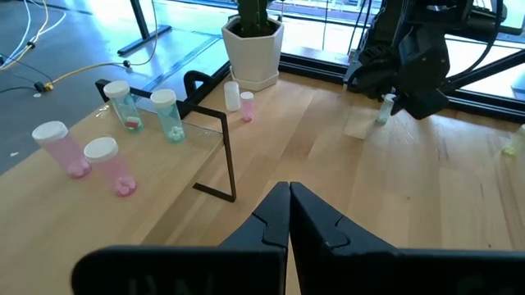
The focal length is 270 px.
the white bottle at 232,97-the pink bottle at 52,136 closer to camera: The pink bottle.
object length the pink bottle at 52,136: 65 mm.
